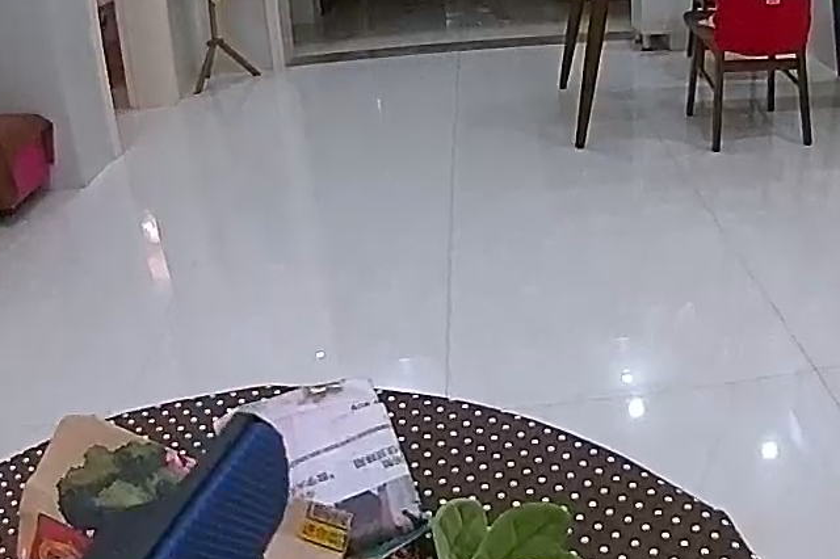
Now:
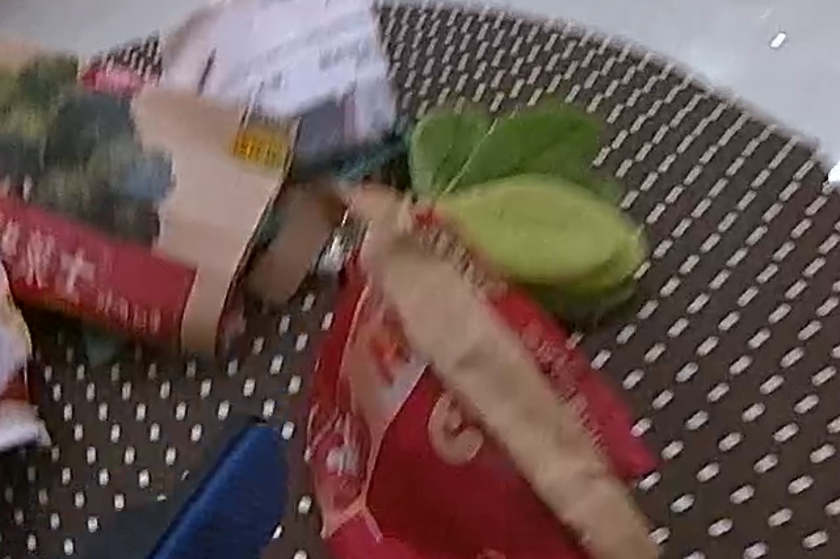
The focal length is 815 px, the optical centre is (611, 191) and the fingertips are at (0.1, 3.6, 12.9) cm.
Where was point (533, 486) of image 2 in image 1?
out of view
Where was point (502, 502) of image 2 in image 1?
out of view
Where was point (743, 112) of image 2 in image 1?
[671, 492]
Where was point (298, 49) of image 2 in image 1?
[337, 451]
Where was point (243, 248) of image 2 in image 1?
out of view
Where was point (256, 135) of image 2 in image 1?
[320, 524]
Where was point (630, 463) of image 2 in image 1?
out of view
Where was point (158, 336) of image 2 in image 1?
out of view
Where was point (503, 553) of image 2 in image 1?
out of view
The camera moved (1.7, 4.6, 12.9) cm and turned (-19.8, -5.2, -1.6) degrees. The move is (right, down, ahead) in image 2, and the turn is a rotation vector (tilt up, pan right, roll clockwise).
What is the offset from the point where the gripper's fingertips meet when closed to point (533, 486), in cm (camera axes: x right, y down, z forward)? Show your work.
Same point in image 1: out of view, so can't triangulate
Depth ≈ 16.6 cm
Right of the camera ≈ -1.7 cm
Down from the camera ≈ 6.3 cm
From the fingertips = (right, down, depth) − fingertips = (-1.7, 6.3, 16.6) − (0.1, 3.6, 12.9) = (-1.8, 2.7, 3.7) cm
If I closed now, would that point be between the fingertips? no
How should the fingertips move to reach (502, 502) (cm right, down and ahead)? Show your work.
Same point in image 1: out of view, so can't triangulate
Depth ≈ 17.0 cm
Right of the camera ≈ -2.4 cm
Down from the camera ≈ 6.9 cm
From the fingertips = (right, down, depth) − fingertips = (-2.4, 6.9, 17.0) − (0.1, 3.6, 12.9) = (-2.5, 3.3, 4.1) cm
If I closed now, would that point be between the fingertips? no
